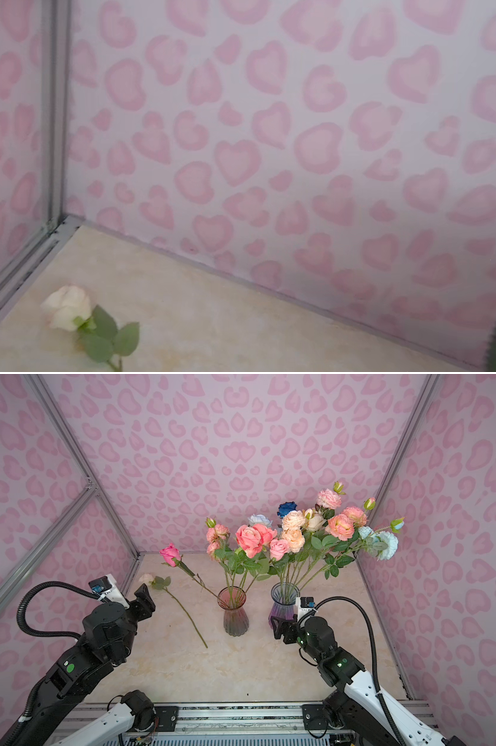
<question>How much farther from the viewer is point [185, 147] than point [176, 345]? [cm] Just the number.</question>
<answer>10.0</answer>
<question>How far back from the lens is the cream rose near [67, 308]? [cm] Just the number.</question>
<answer>47.4</answer>
<question>What distance separates point [363, 348] from the camera? [cm] Just the number.</question>
<answer>65.8</answer>
<question>How much larger is the depth of point [69, 104] than that of point [5, 52]? [cm] Just the number.</question>
<answer>13.9</answer>
<question>Please report the distance between the lens and point [455, 216]. [cm] Just the number.</question>
<answer>63.6</answer>
<question>Please report the distance between the lens and point [461, 252]. [cm] Just the number.</question>
<answer>65.7</answer>
